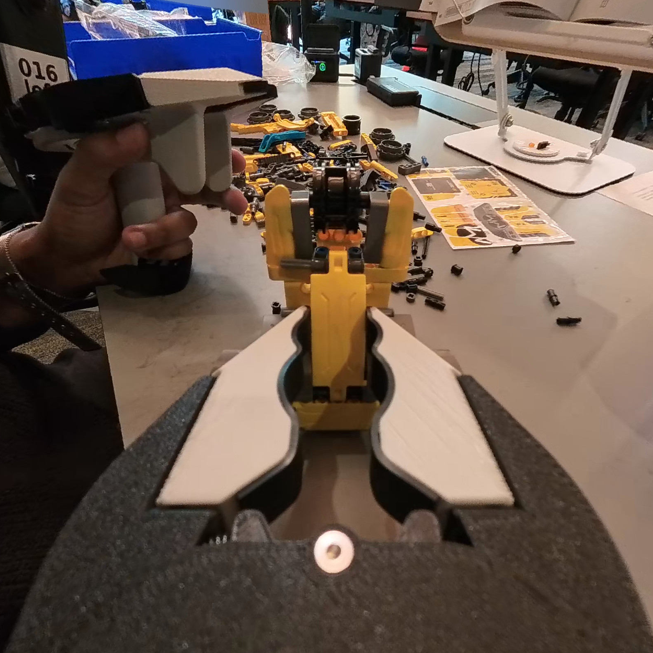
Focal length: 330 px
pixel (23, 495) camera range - 197 millimeters
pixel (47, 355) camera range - 1161 millimeters
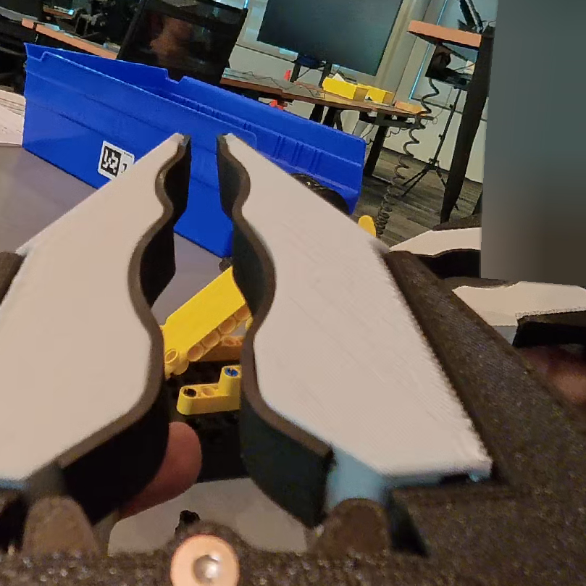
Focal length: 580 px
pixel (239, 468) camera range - 246 millimeters
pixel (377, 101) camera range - 4735 millimeters
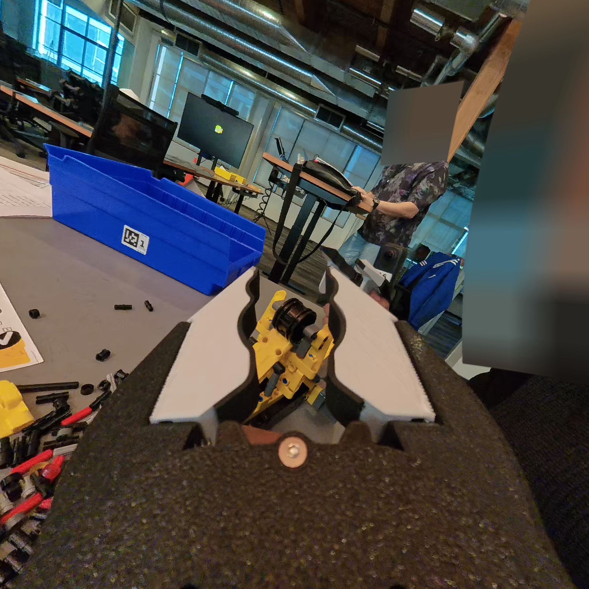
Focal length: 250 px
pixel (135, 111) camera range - 1558 millimeters
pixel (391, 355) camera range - 80 millimeters
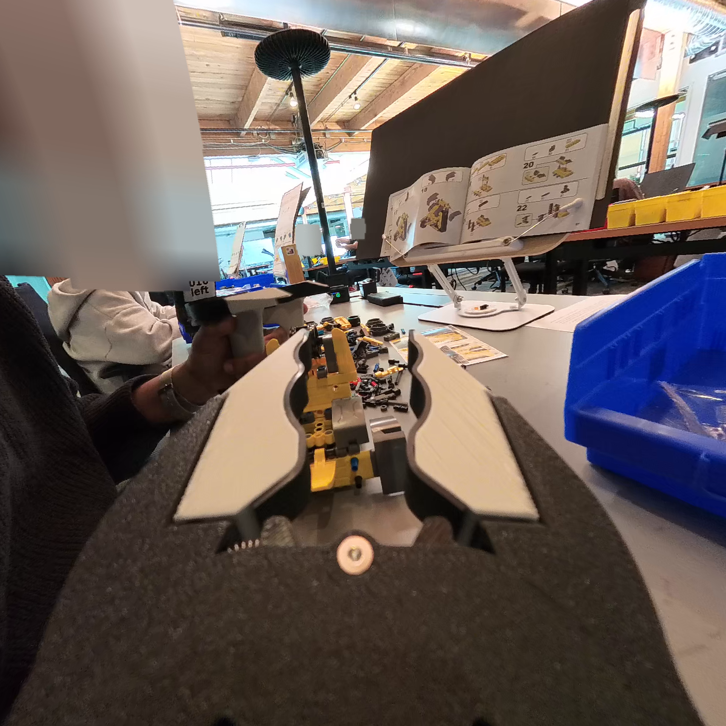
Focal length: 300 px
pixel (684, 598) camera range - 139 millimeters
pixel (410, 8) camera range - 2533 millimeters
